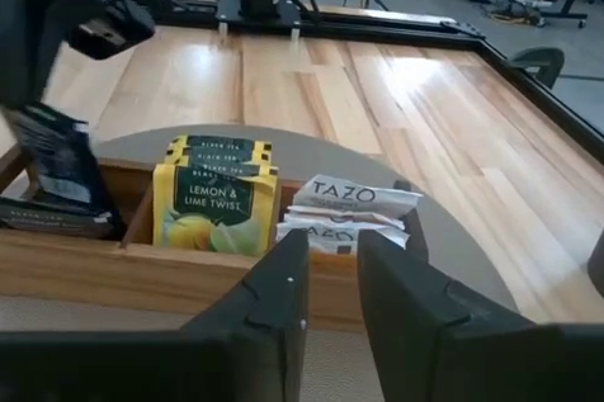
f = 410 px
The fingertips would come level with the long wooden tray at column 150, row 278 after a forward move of 9.1 centimeters.
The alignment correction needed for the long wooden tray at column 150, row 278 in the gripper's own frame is 9.0 centimeters to the left and 7.3 centimeters down.
